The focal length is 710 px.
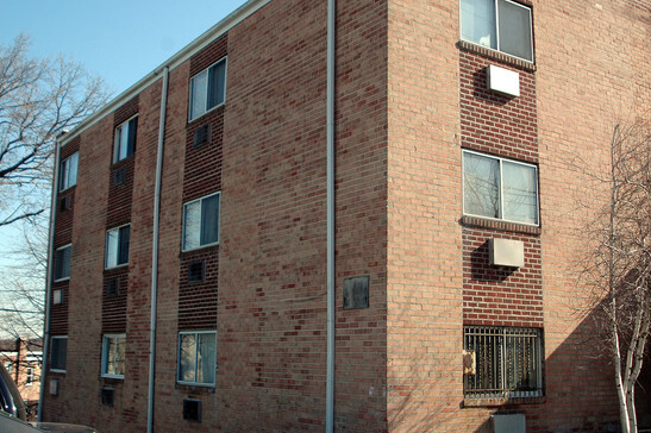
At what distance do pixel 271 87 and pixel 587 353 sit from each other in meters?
7.33

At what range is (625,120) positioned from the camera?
44.7 ft

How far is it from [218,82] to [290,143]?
3.74 metres

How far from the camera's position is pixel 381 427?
9530 mm

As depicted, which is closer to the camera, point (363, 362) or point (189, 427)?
point (363, 362)

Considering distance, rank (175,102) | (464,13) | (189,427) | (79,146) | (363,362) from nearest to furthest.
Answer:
(363,362), (464,13), (189,427), (175,102), (79,146)

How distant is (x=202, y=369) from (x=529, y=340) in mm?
6335

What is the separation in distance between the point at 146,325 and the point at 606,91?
10.9 metres

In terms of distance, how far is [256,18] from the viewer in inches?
554

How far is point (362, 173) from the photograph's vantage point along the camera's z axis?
10573 millimetres

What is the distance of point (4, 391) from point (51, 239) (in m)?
18.1

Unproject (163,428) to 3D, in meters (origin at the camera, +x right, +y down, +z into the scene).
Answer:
(-3.36, 4.41, 14.86)

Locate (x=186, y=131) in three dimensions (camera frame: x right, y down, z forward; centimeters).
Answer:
(-310, -190, 1589)

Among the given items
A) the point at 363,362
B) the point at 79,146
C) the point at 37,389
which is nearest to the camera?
the point at 363,362

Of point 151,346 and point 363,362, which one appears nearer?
point 363,362

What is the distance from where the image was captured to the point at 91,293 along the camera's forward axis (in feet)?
63.8

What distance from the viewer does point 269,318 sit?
39.9 ft

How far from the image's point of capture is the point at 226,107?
47.7ft

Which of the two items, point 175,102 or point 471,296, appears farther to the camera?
point 175,102

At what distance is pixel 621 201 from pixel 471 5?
13.4ft

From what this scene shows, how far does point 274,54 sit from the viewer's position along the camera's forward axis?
522 inches

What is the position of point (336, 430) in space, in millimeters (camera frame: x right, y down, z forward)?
(155, 3086, 10285)

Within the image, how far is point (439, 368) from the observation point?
33.4 ft
